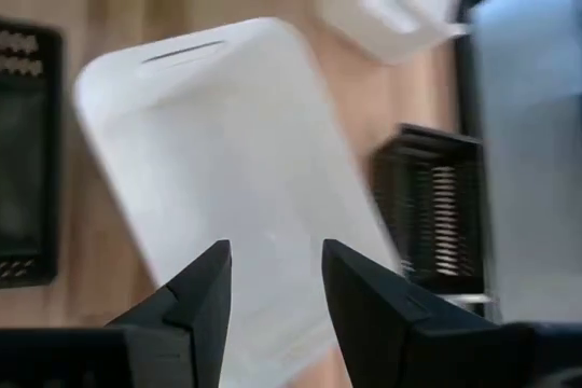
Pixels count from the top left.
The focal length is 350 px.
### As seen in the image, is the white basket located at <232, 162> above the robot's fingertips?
Yes.

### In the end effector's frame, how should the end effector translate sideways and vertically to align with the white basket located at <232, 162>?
0.023 metres to the left and 0.025 metres down.

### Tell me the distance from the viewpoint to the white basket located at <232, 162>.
0.307 metres.

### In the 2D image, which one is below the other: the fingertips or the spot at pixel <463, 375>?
The spot at pixel <463, 375>.

